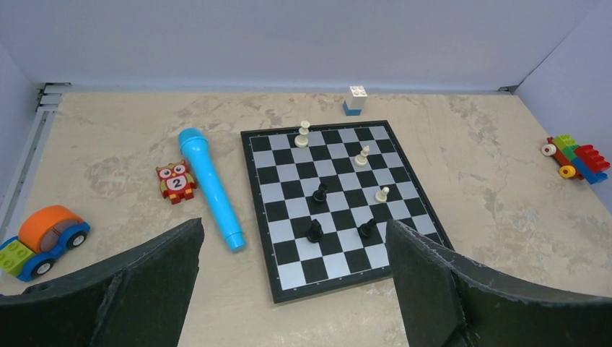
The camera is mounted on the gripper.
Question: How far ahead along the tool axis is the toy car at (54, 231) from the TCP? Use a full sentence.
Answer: The axial distance from the jaws to the toy car at (54, 231) is 136 mm.

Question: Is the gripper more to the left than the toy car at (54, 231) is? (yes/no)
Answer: no

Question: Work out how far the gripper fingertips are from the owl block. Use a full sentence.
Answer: The distance from the fingertips to the owl block is 416 mm.

